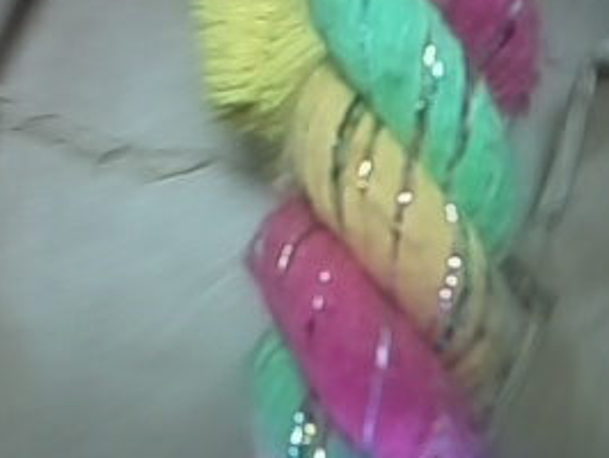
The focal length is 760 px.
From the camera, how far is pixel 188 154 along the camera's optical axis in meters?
0.14

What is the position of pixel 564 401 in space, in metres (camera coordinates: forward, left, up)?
(0.136, -0.048, -0.032)

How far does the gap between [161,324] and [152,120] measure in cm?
3.8

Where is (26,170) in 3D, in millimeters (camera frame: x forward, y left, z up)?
(141, 52, 11)

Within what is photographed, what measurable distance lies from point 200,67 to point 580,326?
0.09m

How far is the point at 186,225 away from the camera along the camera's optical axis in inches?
5.55

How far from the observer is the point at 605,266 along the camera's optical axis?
14.0cm

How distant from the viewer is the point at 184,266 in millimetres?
140

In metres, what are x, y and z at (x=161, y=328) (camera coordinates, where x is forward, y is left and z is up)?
(0.139, 0.026, -0.018)

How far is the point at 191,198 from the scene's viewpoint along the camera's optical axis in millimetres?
142

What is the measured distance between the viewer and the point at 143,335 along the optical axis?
138 millimetres

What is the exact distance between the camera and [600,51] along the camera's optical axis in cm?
14.4

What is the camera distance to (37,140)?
14.2cm

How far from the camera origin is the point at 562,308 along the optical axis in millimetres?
138
